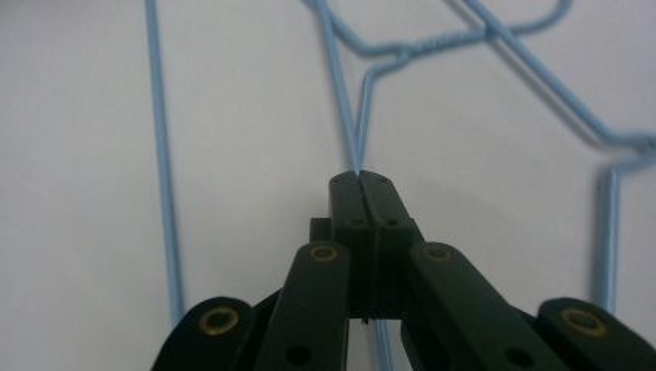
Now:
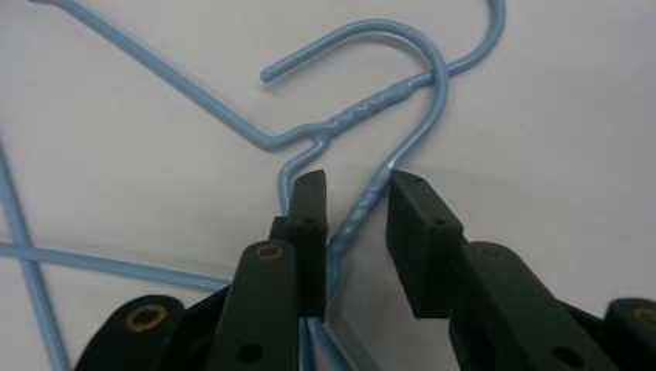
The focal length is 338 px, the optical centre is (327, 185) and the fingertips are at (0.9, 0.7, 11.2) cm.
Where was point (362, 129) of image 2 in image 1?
[437, 54]
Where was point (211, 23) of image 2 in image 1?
out of view
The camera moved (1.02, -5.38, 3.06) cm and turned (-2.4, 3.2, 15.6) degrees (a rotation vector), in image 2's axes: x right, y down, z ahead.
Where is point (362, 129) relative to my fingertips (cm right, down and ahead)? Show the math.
In image 1: (437, 54)
Lens distortion: small
Without the rotation = (437, 54) rotated by (2.4, -3.2, -15.6) degrees = (377, 17)
Disparity in y = 17 - 129 = -112 px
Pixels from centre = 17 - 185 = -168 px
Depth = (focal length * move down - pixels from centre * move ahead) / disparity = (338 * (-5.38) - (-168) * 3.06) / (-112) = (-1818.44 - (-514.08)) / (-112) = -1304.36 / (-112) = 11.6 cm
Right of the camera = (x - centre x) * depth / focal length = (362 - 327) * 11.6 / 338 = 1.2 cm
Down from the camera = (y - centre y) * depth / focal length = (129 - 185) * 11.6 / 338 = -1.9 cm
From the fingertips = (right, down, depth) - fingertips = (1.2, -1.9, 11.6) - (0.9, 0.7, 11.2) = (0.3, -2.6, 0.4) cm
Between the fingers? no
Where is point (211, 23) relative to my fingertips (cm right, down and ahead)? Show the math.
In image 1: out of view, so can't triangulate
Depth: about 13.4 cm
Right of the camera = (x - centre x) * depth / focal length = (211 - 327) * 13.4 / 338 = -4.6 cm
Down from the camera = (y - centre y) * depth / focal length = (23 - 185) * 13.4 / 338 = -6.4 cm
From the fingertips = (right, down, depth) - fingertips = (-4.6, -6.4, 13.4) - (0.9, 0.7, 11.2) = (-5.5, -7.1, 2.2) cm
Between the fingers? no
